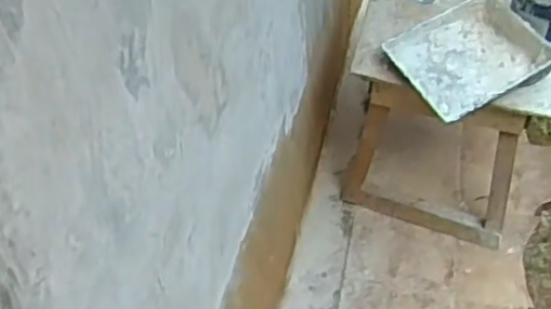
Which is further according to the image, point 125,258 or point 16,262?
point 125,258

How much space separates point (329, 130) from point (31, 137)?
5.768 feet

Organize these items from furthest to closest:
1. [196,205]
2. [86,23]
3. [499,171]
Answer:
[499,171] → [196,205] → [86,23]

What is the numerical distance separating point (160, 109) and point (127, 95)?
9.9cm

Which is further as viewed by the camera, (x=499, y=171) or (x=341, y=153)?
(x=341, y=153)

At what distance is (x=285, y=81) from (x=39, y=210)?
949mm

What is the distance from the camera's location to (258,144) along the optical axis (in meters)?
1.376

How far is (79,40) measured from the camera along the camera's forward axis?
66.2 centimetres

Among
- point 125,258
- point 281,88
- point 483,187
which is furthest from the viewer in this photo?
point 483,187

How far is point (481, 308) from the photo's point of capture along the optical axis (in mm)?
1861

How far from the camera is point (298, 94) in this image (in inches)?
66.39

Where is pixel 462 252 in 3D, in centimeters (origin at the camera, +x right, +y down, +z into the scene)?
(55.4, 29.1, 203.8)

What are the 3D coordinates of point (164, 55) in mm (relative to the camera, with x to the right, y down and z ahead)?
(-130, -118, 850)

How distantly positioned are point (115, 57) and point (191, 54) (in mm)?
211

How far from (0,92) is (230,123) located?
612 mm

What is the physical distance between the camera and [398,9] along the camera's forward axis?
6.115ft

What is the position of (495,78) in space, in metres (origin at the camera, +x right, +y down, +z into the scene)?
(0.532, -0.184, 1.639)

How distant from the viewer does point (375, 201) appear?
2.063 metres

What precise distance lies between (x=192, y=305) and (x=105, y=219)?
0.359 meters

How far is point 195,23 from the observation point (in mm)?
939

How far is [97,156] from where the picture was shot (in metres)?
0.734

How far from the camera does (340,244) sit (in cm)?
198.4

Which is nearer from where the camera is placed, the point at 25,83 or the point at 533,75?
the point at 25,83
